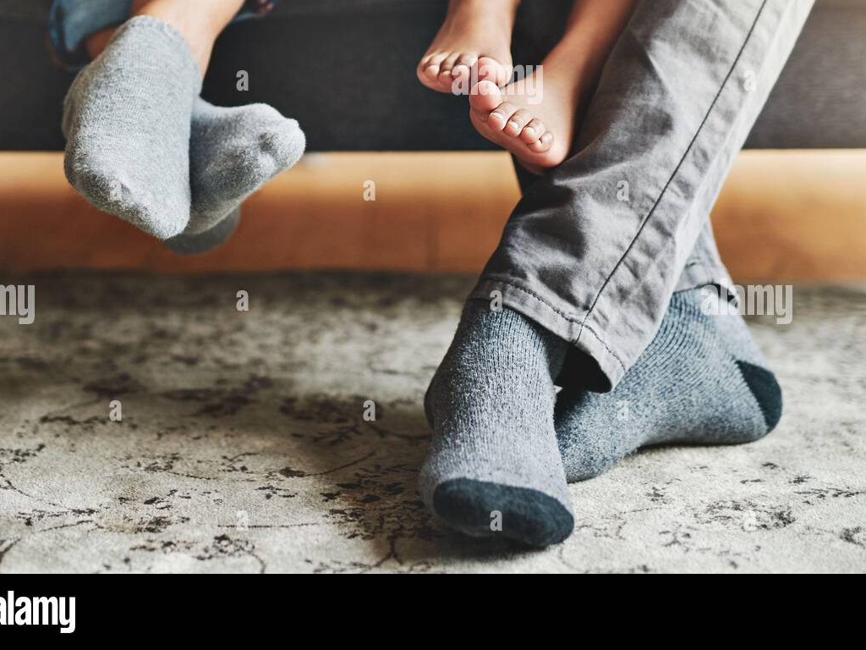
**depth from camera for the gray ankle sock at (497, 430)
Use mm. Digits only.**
1013

